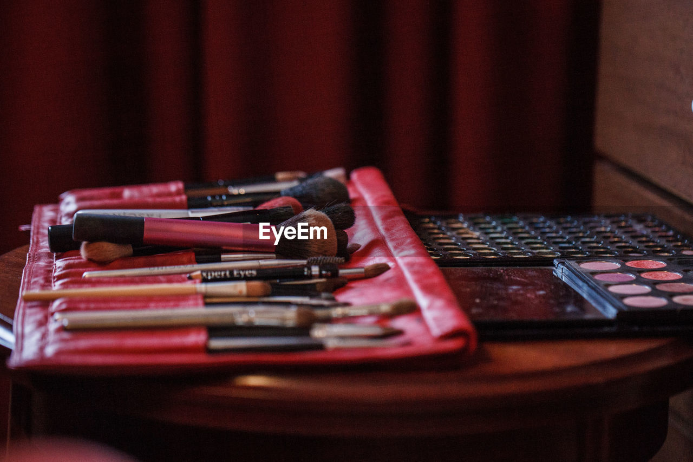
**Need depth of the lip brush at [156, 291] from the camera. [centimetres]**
It's 62.4 cm away.

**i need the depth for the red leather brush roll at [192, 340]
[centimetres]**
The camera is 56.6 cm from the red leather brush roll at [192, 340].

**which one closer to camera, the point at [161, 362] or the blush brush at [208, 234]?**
The point at [161, 362].

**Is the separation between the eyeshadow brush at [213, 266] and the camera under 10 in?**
No.

